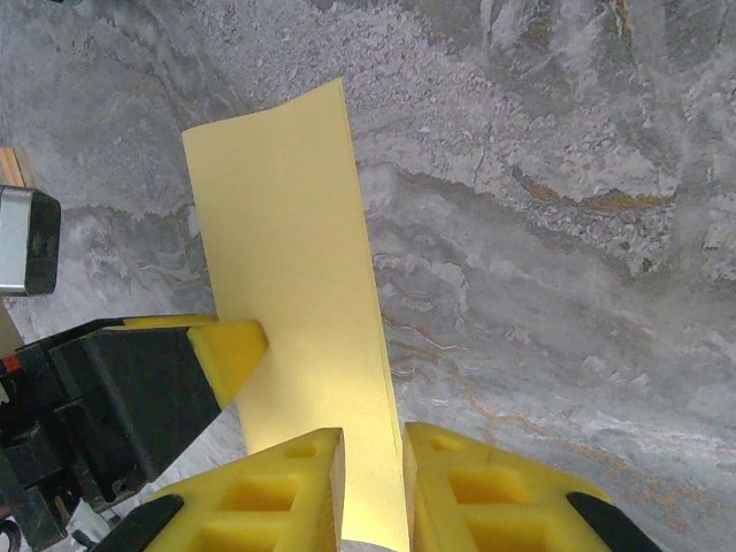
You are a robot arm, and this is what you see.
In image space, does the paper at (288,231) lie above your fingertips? yes
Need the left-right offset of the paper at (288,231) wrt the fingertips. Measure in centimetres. 3.7 centimetres to the left
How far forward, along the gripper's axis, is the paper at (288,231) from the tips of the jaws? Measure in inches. 4.7 inches
